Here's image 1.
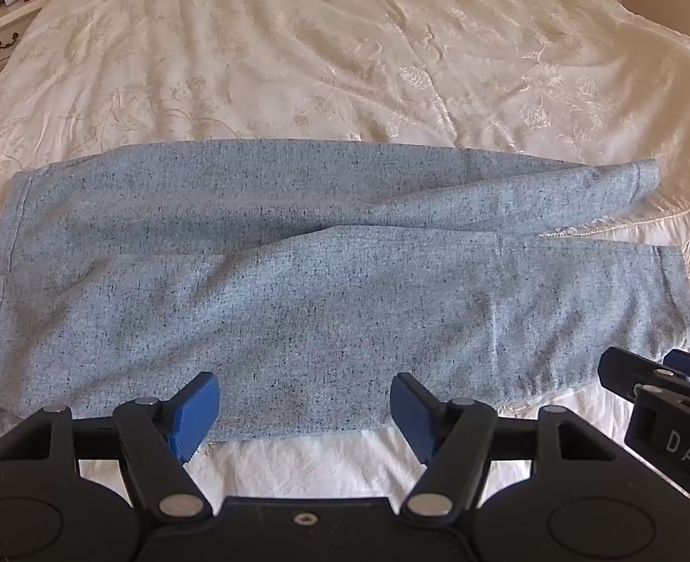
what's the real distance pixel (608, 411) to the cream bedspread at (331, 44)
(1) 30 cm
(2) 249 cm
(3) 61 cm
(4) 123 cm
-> (3)
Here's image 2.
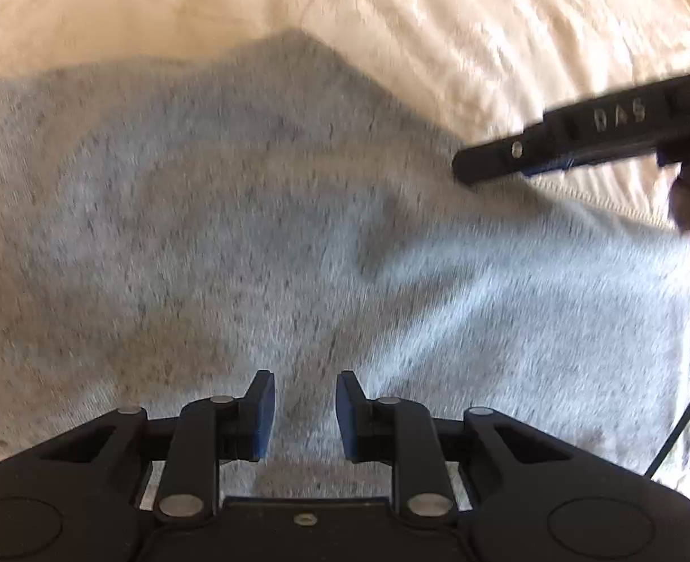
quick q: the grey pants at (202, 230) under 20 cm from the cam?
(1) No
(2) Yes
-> (2)
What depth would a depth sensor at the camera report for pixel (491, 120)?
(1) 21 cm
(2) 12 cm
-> (1)
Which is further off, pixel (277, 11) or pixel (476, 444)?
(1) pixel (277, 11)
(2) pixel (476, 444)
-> (1)
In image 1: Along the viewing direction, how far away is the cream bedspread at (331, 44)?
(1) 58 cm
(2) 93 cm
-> (1)
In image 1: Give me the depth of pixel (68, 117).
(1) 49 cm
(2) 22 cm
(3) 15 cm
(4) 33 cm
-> (1)
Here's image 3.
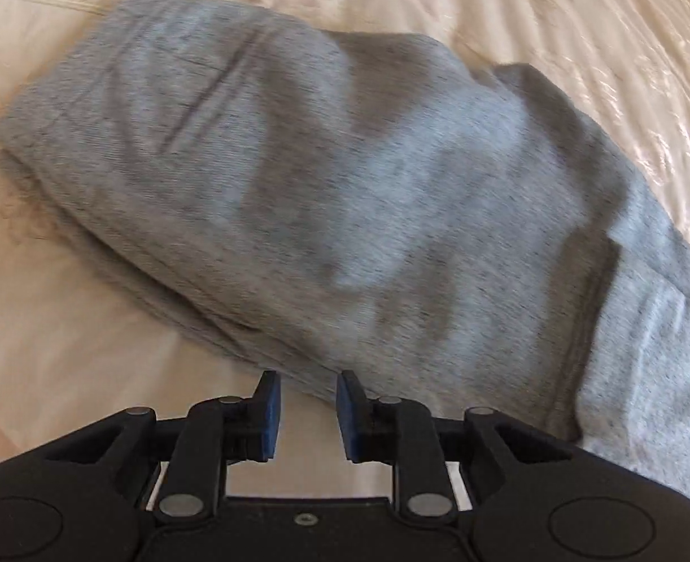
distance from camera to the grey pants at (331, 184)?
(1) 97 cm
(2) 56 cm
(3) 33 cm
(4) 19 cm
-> (4)
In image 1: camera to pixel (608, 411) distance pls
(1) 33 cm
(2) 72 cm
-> (1)
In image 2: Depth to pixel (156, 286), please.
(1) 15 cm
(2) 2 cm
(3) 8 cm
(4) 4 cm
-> (1)
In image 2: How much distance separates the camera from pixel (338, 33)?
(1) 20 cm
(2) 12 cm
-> (1)
